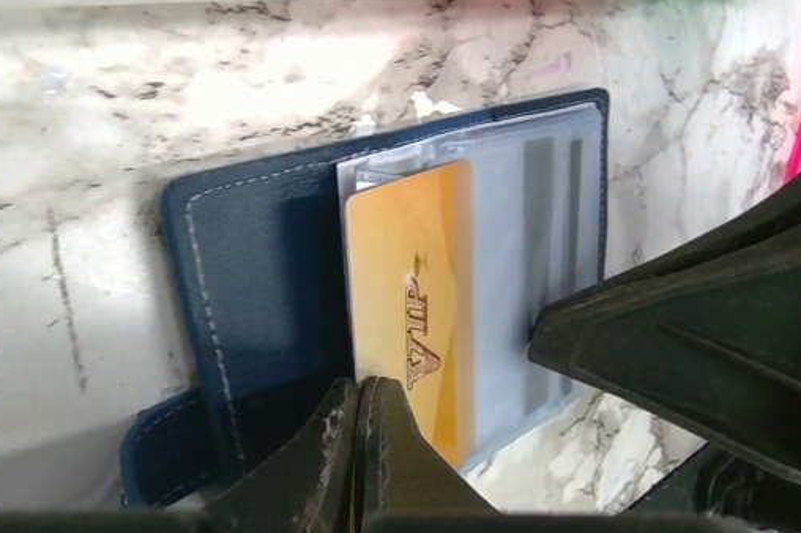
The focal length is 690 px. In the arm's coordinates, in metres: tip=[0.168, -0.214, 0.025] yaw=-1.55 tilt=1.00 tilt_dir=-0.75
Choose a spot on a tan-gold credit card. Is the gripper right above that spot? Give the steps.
Tan-gold credit card: pixel (406, 216)
Going straight down, the gripper lands at: (315, 376)
Error right in the picture ≈ 0.017 m
Error up in the picture ≈ 0.037 m
Picture right, in the arm's axes = (cos(yaw), sin(yaw)) = (cos(-1.55), sin(-1.55)) = (0.021, -1.000)
Picture up, in the arm's axes = (-sin(yaw), cos(yaw)) = (1.000, 0.021)
Move = error right × picture right + error up × picture up = 0.017 × (0.021, -1.000) + 0.037 × (1.000, 0.021) = (0.037, -0.016) m
Target = tip + move = (0.168, -0.214) + (0.037, -0.016) = (0.205, -0.230) m
Distance to move = √(0.037² + (-0.016)²) = 0.040 m
Lined up (within 0.02 m)? 0.040 ≥ 0.02, so no
